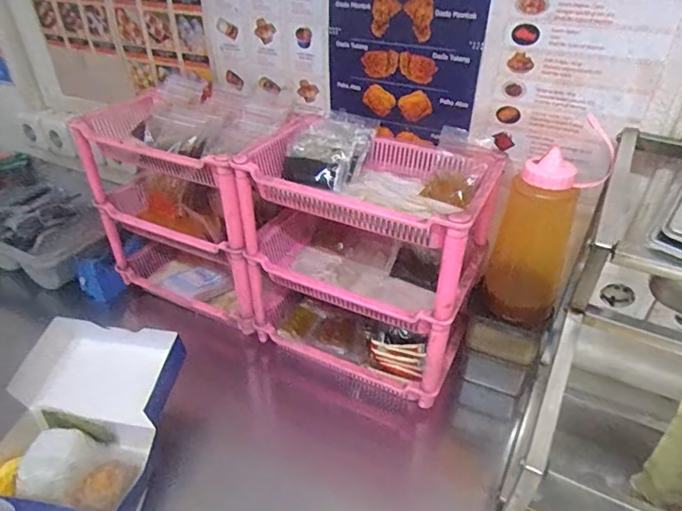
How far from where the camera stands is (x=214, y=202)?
783mm

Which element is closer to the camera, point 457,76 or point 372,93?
point 457,76

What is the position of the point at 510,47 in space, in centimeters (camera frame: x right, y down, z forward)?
(19.5, -23.9, 54.5)

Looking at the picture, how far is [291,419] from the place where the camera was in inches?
35.46

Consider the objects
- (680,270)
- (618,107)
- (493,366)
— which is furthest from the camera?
(493,366)

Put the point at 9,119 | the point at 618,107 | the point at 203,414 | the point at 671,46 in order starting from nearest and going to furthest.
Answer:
the point at 671,46
the point at 618,107
the point at 203,414
the point at 9,119

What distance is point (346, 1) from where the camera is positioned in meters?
0.610

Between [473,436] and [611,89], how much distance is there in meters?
0.518

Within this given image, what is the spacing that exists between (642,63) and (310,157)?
39.0cm

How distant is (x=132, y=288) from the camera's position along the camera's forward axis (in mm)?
908

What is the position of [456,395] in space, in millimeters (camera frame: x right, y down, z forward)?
(180, 218, 740)

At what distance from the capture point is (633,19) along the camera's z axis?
481 mm

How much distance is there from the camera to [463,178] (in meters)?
0.611

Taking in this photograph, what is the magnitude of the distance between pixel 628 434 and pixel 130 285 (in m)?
0.856

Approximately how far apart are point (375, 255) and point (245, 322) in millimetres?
242

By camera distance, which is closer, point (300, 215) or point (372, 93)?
point (372, 93)

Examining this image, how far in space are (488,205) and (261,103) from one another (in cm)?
38.8

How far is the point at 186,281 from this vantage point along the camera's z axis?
888 millimetres

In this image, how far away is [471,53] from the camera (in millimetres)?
575

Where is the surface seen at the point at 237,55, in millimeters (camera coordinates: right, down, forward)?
(-162, -314, 743)

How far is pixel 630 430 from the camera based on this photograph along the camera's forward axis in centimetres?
65.6

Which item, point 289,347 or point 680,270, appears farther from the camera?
point 289,347

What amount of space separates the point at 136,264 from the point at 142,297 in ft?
0.210
